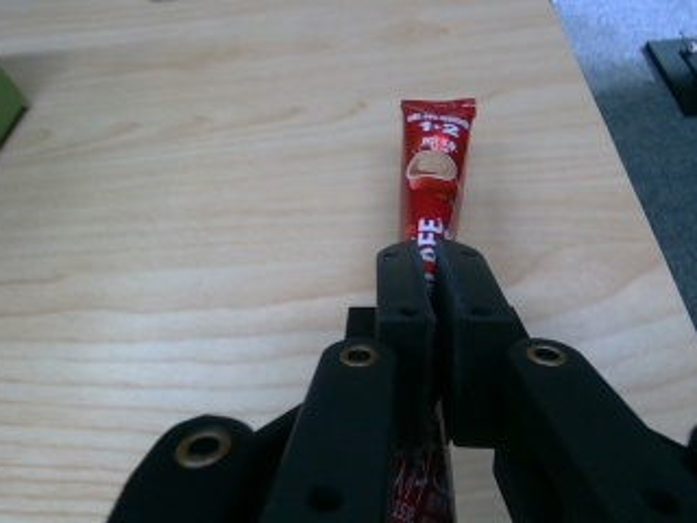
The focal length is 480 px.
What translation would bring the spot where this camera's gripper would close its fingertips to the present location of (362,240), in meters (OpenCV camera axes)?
(-0.010, -0.014, 0.071)

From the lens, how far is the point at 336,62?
261mm

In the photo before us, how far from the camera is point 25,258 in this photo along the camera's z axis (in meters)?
0.20

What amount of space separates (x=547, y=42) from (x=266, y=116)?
0.501ft

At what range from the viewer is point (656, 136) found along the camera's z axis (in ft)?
3.49

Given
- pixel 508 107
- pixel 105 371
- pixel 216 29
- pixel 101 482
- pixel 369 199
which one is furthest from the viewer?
pixel 216 29

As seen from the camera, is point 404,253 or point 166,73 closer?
point 404,253

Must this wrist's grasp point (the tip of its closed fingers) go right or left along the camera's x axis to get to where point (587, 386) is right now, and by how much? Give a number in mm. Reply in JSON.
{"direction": "right", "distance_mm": 16}

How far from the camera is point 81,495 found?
0.14 meters

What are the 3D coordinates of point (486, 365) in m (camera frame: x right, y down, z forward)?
(0.023, 0.017, 0.076)

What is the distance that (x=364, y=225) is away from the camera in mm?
187

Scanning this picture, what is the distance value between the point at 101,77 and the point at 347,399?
0.29 metres

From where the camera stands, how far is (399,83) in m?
0.24

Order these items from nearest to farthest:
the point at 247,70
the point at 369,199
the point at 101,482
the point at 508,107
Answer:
the point at 101,482
the point at 369,199
the point at 508,107
the point at 247,70

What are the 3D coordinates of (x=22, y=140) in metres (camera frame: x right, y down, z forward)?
(-0.170, -0.064, 0.258)

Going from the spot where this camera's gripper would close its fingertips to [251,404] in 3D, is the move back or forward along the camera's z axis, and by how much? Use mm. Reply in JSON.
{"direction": "forward", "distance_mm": 39}

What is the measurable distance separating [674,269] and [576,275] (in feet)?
2.92

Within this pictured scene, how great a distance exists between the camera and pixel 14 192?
0.763 feet

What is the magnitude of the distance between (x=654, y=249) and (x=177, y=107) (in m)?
0.23

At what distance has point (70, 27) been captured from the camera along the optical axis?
33.4cm

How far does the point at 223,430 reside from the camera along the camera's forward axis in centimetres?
6.1

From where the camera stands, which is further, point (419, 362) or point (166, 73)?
point (166, 73)

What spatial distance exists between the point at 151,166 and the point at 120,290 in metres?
0.07

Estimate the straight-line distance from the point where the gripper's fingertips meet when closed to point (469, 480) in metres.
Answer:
0.06

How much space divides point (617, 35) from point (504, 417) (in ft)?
5.25

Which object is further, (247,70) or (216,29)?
(216,29)

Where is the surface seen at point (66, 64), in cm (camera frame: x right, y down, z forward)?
(-17.4, -12.2, 30.2)
